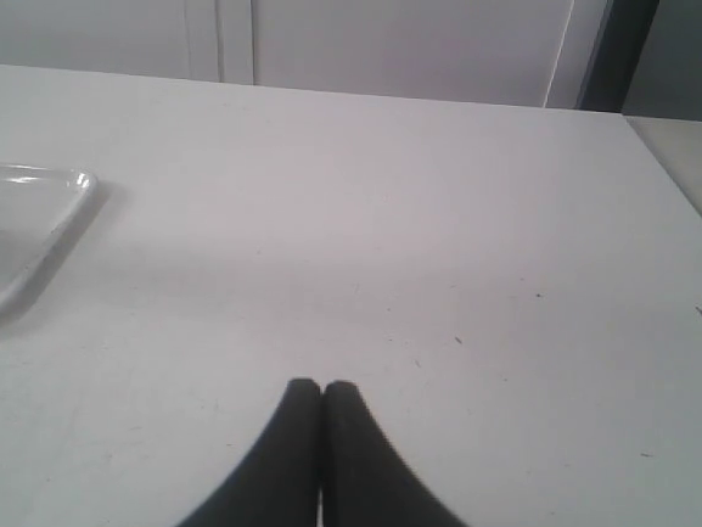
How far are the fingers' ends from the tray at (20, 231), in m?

0.389m

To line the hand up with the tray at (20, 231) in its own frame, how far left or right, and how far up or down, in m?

left 0.214m, down 0.058m

